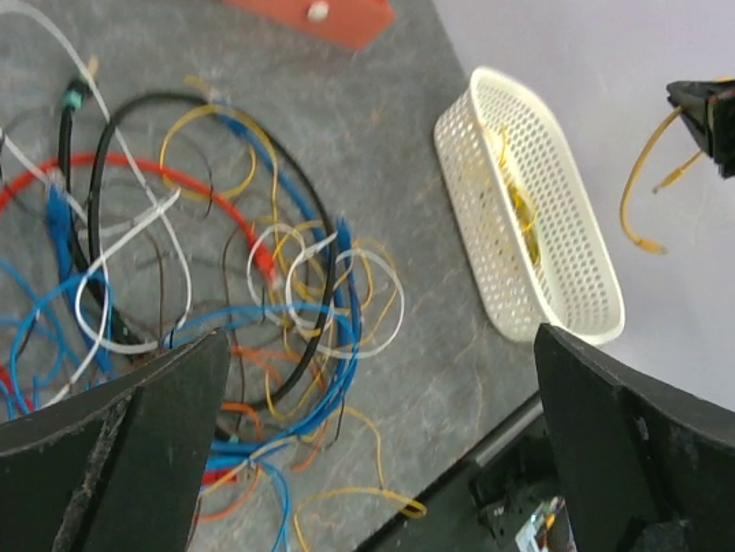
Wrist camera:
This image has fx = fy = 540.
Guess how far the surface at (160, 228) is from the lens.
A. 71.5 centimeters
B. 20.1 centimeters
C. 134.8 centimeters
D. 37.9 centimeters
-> D.
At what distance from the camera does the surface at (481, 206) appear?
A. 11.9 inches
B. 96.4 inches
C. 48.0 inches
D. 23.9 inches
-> D.
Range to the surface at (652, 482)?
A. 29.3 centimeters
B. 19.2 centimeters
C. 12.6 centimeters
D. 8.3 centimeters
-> D.
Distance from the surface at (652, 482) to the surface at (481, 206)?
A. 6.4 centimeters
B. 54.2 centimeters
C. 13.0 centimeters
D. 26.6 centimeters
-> B.
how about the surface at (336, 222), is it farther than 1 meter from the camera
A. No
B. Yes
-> A.
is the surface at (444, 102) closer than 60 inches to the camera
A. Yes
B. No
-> A.
